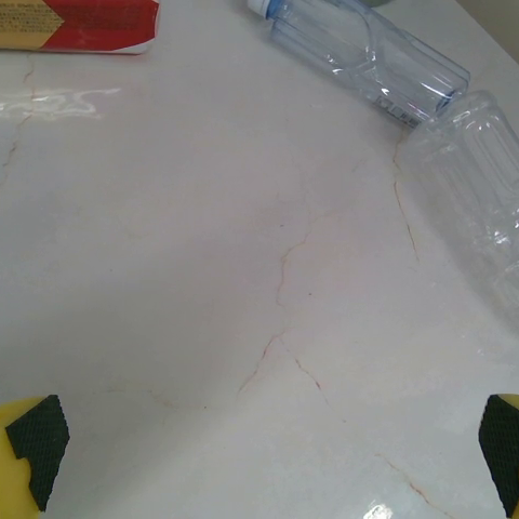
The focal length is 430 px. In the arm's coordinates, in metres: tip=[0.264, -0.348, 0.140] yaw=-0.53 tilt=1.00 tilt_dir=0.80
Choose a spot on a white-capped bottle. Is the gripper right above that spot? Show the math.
White-capped bottle: pixel (510, 237)
Where the gripper would land: (179, 458)
Error right in the picture ≈ 0.208 m
Error up in the picture ≈ 0.138 m
Picture right, in the arm's axes = (cos(yaw), sin(yaw)) = (cos(-0.53), sin(-0.53)) = (0.863, -0.506)
Picture up, in the arm's axes = (-sin(yaw), cos(yaw)) = (0.506, 0.863)
Move = error right * picture right + error up * picture up = 0.208 * (0.863, -0.506) + 0.138 * (0.506, 0.863) = (0.249, 0.014) m
Goal = tip + move = (0.264, -0.348) + (0.249, 0.014) = (0.513, -0.334) m
Length of the move = sqrt(0.249^2 + 0.014^2) = 0.249 m
Lined up (within 0.02 m)? 0.249 >= 0.02, so no
